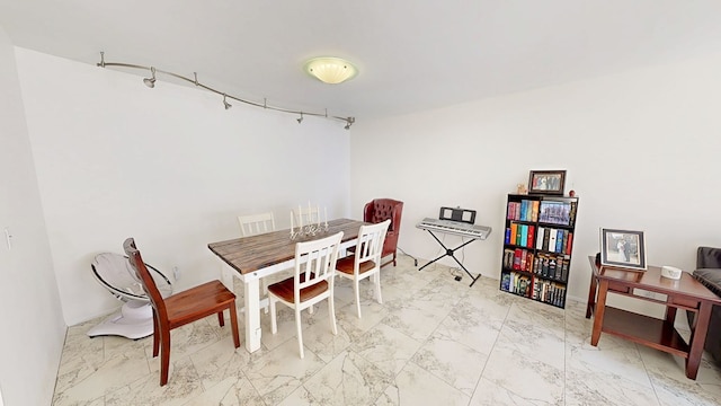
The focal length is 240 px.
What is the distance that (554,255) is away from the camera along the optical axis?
8.56ft

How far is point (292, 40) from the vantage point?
1739mm

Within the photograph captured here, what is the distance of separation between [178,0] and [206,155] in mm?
1860

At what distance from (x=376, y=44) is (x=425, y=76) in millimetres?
773

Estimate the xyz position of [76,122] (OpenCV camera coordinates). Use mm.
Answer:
(-2489, -705, 2141)

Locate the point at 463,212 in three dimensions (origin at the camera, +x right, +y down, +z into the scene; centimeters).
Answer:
(142, 13, 337)

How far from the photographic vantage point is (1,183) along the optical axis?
54.4 inches

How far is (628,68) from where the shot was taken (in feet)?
7.30

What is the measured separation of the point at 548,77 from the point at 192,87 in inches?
147

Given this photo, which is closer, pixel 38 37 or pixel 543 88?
pixel 38 37

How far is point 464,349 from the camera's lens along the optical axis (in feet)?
6.59

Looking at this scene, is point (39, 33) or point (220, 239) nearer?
point (39, 33)

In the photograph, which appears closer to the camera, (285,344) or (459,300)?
(285,344)

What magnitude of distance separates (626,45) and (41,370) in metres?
4.50

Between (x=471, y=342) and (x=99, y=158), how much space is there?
3725 mm

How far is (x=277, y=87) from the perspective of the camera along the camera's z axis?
2680mm

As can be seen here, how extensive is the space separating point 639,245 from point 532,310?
1.06 meters

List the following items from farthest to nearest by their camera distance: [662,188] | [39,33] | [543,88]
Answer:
[543,88] → [662,188] → [39,33]

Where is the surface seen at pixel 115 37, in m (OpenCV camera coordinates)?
(-1.74, -1.17, 1.73)

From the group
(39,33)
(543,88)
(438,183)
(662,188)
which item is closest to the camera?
(39,33)

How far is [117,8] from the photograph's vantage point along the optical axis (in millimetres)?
1412

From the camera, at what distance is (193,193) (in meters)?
2.86

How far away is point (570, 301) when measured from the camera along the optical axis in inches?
107
